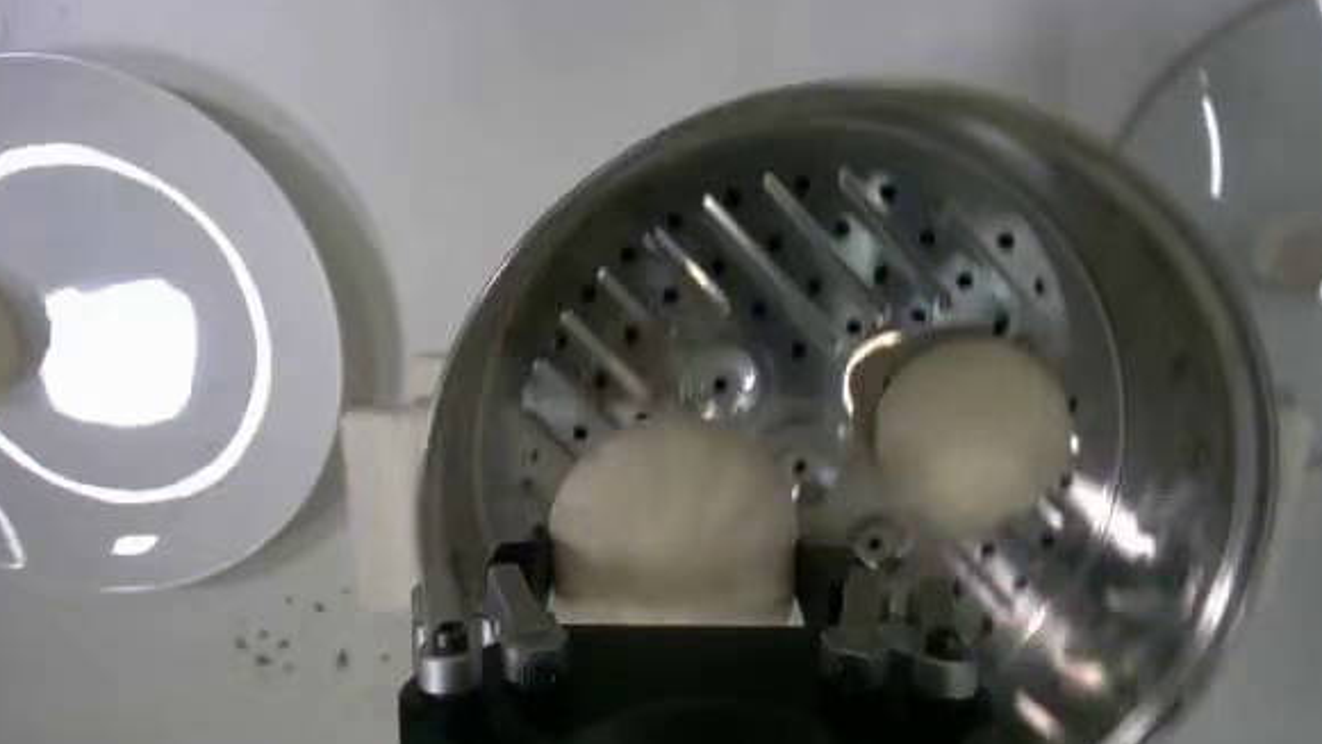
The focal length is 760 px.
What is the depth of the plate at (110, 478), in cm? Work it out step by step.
Physical size ≈ 31.6 cm
Edges: (120, 73), (120, 590)
Size in pixels = 590 − 73 = 517 px
Distance = focal length × physical size / size in pixels = 760 × 31.6 / 517 = 46.5 cm
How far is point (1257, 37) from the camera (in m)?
0.43
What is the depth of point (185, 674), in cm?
51.0
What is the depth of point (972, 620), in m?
0.34
